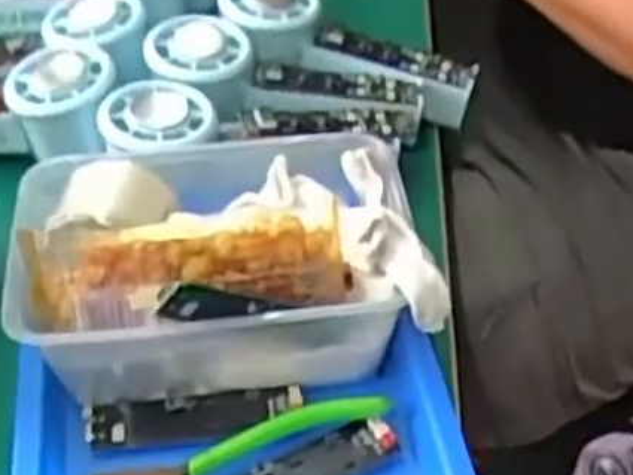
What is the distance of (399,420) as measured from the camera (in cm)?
42.9

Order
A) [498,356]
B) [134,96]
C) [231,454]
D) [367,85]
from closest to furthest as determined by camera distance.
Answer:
[231,454], [134,96], [367,85], [498,356]

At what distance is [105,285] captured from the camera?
1.305ft

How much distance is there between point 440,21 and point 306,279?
21.32 inches

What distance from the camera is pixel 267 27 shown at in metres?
0.560

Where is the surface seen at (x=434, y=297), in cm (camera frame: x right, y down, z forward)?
(4.6, 2.3, 39.6)

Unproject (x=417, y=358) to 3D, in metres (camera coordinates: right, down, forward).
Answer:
(0.041, 0.049, 0.409)

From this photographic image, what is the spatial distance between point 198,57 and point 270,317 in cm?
18.8

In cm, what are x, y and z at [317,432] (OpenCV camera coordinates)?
(0.1, 8.0, 41.4)

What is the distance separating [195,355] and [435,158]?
241 millimetres

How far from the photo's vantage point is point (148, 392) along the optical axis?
0.430 m

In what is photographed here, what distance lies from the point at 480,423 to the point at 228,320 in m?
0.406

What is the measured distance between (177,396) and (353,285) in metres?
0.089

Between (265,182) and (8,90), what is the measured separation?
0.157m

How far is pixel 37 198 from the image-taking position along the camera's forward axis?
467 mm

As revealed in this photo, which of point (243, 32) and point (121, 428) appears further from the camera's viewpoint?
point (243, 32)

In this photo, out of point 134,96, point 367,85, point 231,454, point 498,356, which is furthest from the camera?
point 498,356

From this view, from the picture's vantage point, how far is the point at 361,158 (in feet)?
1.495

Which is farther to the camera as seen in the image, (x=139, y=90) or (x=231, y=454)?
(x=139, y=90)

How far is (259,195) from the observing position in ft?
1.507

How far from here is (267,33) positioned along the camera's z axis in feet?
1.833

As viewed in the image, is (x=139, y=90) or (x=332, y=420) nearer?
(x=332, y=420)

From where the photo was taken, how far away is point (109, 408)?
425 millimetres
